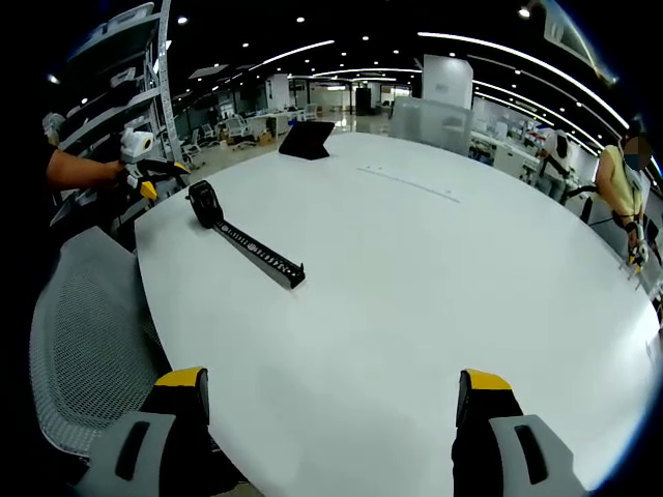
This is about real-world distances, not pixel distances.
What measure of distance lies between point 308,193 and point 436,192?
290 mm

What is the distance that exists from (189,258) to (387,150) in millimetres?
700

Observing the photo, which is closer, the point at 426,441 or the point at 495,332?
the point at 426,441

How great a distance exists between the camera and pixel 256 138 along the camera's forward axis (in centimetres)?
388.4

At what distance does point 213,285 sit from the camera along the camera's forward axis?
0.882 feet

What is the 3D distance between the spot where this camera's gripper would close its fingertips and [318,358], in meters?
0.079

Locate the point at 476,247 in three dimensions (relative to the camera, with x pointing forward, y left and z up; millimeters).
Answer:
(304, -233, 26)

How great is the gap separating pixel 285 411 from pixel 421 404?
121 millimetres

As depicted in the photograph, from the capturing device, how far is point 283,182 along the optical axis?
49.5 cm

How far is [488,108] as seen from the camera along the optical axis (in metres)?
1.865

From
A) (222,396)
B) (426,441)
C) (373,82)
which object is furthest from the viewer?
(373,82)

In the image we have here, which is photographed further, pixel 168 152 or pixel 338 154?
pixel 168 152

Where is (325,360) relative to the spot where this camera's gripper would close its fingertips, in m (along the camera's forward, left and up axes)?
(0.070, 0.011, -0.031)

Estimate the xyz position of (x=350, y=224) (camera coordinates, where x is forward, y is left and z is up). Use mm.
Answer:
(354, -28, 64)

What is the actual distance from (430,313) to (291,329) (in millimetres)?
155

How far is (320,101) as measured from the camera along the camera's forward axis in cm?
478.3

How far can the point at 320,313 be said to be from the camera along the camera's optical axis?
0.771 feet

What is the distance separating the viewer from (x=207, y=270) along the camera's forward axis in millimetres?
291

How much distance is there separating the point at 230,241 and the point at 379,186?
32.9 centimetres

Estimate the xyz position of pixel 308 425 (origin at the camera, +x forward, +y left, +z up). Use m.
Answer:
(0.149, 0.022, -0.137)

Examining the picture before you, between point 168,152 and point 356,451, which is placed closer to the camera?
point 356,451

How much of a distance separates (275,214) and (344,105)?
627.1 centimetres

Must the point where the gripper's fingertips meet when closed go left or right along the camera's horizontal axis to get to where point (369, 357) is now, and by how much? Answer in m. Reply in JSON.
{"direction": "right", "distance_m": 0.030}

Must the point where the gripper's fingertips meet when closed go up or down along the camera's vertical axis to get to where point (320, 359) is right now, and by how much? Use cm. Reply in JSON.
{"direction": "down", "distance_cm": 3.0}

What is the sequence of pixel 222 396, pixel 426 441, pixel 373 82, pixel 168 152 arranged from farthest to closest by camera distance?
pixel 373 82 → pixel 168 152 → pixel 222 396 → pixel 426 441

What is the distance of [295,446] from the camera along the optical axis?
0.133 metres

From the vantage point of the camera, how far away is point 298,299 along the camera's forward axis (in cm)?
24.9
